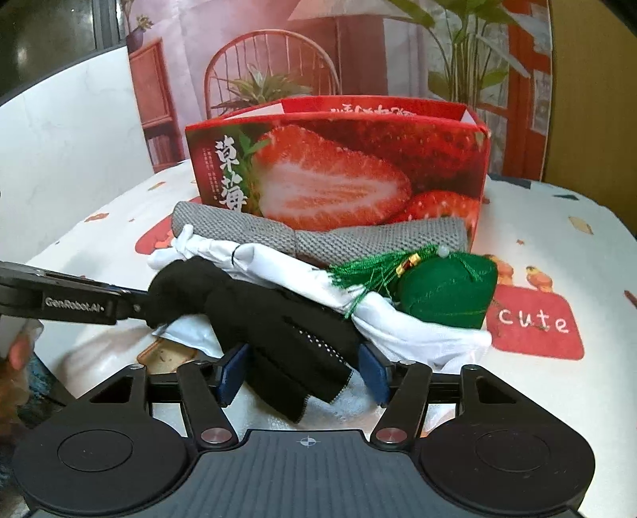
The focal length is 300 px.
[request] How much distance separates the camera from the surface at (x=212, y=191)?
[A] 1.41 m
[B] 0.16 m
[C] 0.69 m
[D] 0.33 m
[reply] [D] 0.33 m
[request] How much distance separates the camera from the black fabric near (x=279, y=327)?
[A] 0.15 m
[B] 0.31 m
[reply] [A] 0.15 m
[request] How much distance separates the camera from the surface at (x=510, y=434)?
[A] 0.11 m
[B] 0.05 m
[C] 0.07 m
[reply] [B] 0.05 m
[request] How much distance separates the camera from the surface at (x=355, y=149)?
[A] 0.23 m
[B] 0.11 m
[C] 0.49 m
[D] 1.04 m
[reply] [A] 0.23 m
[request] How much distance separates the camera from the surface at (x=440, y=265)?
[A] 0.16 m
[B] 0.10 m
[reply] [A] 0.16 m
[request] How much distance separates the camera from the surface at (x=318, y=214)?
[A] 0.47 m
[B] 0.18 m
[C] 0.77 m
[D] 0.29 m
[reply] [D] 0.29 m
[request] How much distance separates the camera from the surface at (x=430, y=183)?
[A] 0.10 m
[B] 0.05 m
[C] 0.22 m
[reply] [C] 0.22 m
